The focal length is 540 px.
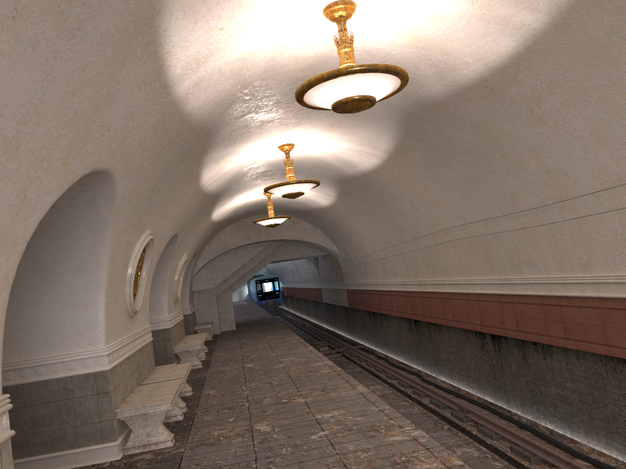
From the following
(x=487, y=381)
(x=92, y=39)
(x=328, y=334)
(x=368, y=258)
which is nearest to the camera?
(x=92, y=39)

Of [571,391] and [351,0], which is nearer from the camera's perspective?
[351,0]

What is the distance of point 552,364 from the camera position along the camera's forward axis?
297 inches

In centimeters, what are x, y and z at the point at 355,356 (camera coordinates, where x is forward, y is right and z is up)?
(1661, 130, -376)

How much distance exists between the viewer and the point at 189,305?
18.0 m

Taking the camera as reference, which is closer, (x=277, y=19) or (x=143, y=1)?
(x=143, y=1)

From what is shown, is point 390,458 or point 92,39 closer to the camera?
point 92,39

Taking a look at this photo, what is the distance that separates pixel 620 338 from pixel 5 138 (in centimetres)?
614

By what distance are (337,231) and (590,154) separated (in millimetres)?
11900

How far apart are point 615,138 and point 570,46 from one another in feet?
3.54

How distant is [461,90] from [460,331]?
18.7 ft

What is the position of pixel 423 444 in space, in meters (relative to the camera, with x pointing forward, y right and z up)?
(5.01, 1.02, -1.94)

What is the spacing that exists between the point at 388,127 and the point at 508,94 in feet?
8.20

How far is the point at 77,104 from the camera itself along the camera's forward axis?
3492 millimetres

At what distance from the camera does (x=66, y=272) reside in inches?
232

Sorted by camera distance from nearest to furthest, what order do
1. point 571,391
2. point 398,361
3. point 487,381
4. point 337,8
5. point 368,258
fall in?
point 337,8, point 571,391, point 487,381, point 398,361, point 368,258

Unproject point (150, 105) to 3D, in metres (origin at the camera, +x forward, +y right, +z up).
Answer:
(4.68, -1.40, 1.12)

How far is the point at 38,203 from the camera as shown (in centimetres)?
359

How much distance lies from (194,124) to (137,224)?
160 cm

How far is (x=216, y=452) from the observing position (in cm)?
565

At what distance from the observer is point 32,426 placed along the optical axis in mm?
5819

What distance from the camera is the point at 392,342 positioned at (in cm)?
1535

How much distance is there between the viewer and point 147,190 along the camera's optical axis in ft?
21.2
